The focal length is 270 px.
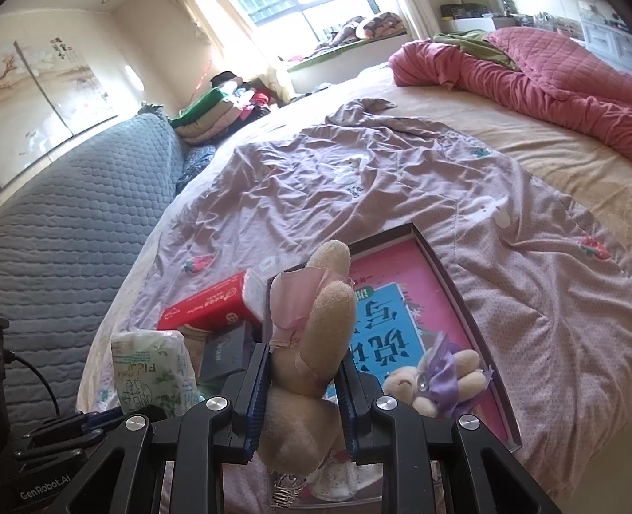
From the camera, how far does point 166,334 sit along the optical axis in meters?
0.140

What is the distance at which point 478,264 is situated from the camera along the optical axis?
27.9cm

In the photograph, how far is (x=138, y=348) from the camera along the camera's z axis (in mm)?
132

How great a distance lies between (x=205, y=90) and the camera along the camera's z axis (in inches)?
86.37

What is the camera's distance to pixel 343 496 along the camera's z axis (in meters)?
0.164

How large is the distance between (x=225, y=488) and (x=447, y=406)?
0.840 ft

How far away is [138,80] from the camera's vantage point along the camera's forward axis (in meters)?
1.697

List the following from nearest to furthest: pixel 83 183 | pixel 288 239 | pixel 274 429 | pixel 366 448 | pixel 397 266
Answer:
pixel 366 448 < pixel 274 429 < pixel 397 266 < pixel 288 239 < pixel 83 183

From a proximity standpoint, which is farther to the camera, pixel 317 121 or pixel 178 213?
pixel 317 121

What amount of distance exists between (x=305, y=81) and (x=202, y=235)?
98.16 inches

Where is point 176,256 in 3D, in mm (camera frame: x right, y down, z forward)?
(-373, -7, 670)

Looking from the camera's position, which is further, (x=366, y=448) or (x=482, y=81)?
(x=482, y=81)

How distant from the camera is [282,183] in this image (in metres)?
0.651

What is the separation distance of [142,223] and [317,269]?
1.189 metres

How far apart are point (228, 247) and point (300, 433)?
54.4 centimetres

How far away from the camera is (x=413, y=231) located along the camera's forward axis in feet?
1.169

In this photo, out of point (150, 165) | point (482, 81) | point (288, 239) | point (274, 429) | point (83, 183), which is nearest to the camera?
point (274, 429)

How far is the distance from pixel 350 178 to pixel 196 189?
77.6 cm

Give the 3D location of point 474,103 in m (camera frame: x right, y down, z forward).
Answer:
(0.481, -0.475, 0.633)

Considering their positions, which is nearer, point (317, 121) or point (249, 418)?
point (249, 418)

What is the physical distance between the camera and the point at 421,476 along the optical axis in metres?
0.044

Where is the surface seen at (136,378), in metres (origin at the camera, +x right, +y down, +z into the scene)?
(-0.108, 0.071, 0.127)

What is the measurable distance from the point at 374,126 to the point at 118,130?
1.400 metres
